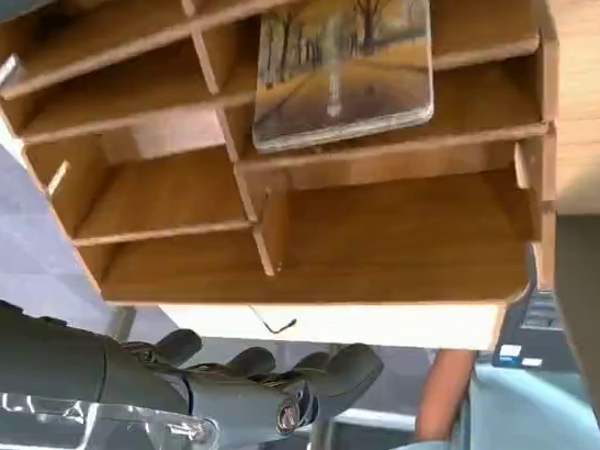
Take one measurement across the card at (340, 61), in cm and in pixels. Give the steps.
Physical size: about 5.6 cm
Endpoints: (257, 77), (431, 45)
Size in the image = sqrt((431 - 257)^2 + (77 - 45)^2) = 177 px
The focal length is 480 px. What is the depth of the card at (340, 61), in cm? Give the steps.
Depth = focal length * physical size / size in the image = 480 * 5.6 / 177 = 15.2 cm
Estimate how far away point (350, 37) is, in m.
0.149
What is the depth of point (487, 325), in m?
0.472
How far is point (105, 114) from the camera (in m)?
0.194
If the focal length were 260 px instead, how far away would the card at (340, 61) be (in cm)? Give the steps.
Depth = focal length * physical size / size in the image = 260 * 5.6 / 177 = 8.2 cm
